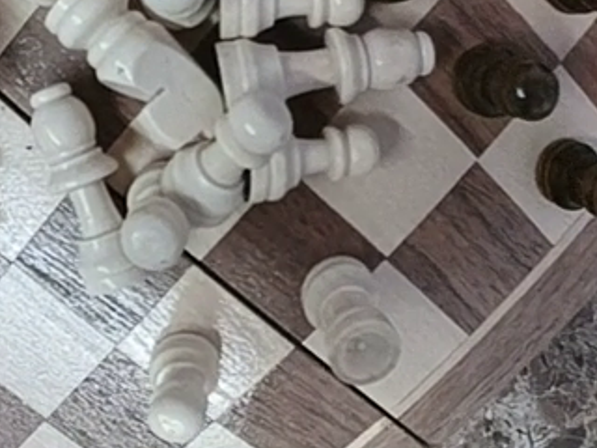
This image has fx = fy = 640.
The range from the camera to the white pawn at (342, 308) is 12 cm.
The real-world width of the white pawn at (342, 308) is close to 1 cm.
